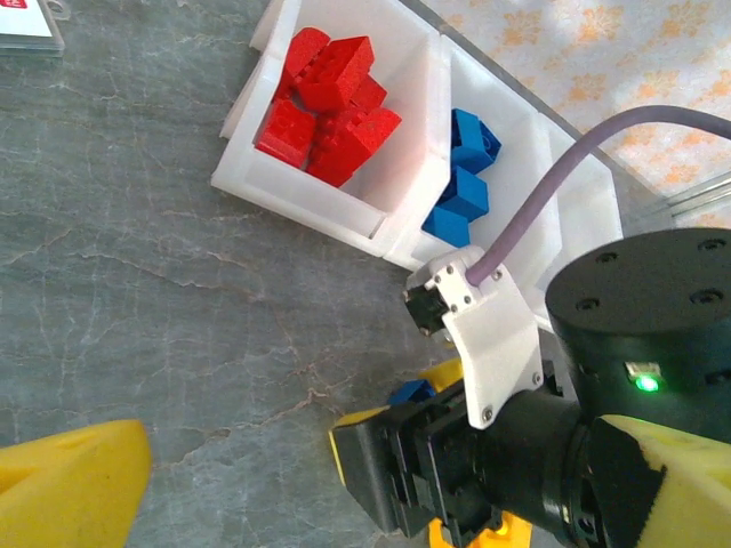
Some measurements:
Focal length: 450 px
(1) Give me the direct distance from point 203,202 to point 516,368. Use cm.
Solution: 19.9
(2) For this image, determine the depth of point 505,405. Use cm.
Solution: 19.8
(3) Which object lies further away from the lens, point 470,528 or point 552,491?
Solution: point 470,528
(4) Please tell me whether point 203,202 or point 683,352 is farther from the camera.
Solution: point 203,202
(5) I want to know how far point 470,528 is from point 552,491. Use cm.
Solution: 5.1
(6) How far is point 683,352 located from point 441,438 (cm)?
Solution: 10.7
